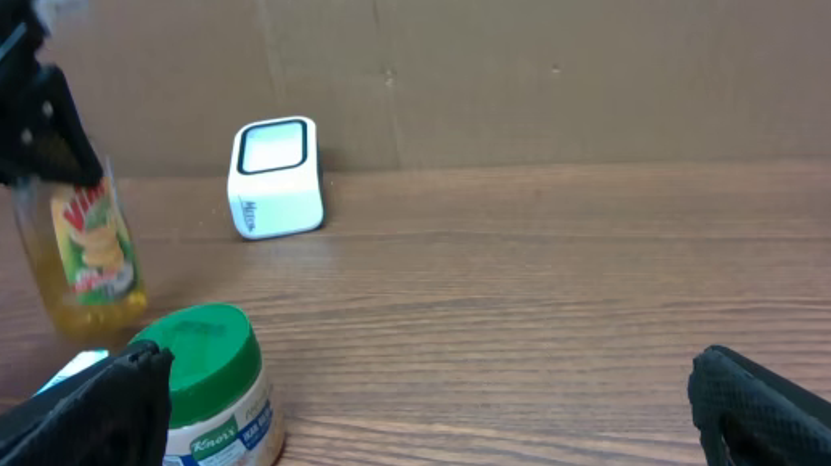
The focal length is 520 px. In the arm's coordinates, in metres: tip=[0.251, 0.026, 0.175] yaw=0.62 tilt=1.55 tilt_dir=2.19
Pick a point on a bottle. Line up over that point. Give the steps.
Bottle: pixel (71, 224)
Where the gripper would land: below the image
Gap right in the image ≈ -0.242 m
Gap up in the image ≈ 0.210 m
Image right, in the arm's axes = (cos(yaw), sin(yaw)) = (cos(0.62), sin(0.62)) = (0.814, 0.581)
Image up, in the arm's axes = (-sin(yaw), cos(yaw)) = (-0.581, 0.814)
Move = gap right × image right + gap up × image up = -0.242 × (0.814, 0.581) + 0.210 × (-0.581, 0.814) = (-0.319, 0.030) m
Target = tip + move = (0.251, 0.026) + (-0.319, 0.030) = (-0.068, 0.056) m
Length of the move = √((-0.319)² + 0.030²) = 0.320 m
Lined up to begin with (within 0.02 m)? 0.320 ≥ 0.02, so no
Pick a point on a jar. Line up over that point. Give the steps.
Jar: pixel (225, 434)
Where the gripper would land: below the image
Gap right in the image ≈ -0.123 m
Gap up in the image ≈ 0.108 m
Image right, in the arm's axes = (cos(yaw), sin(yaw)) = (cos(0.62), sin(0.62)) = (0.814, 0.581)
Image up, in the arm's axes = (-sin(yaw), cos(yaw)) = (-0.581, 0.814)
Move = gap right × image right + gap up × image up = -0.123 × (0.814, 0.581) + 0.108 × (-0.581, 0.814) = (-0.163, 0.016) m
Target = tip + move = (0.251, 0.026) + (-0.163, 0.016) = (0.088, 0.042) m
Length of the move = √((-0.163)² + 0.016²) = 0.164 m
Lined up to begin with (within 0.02 m)? 0.164 ≥ 0.02, so no
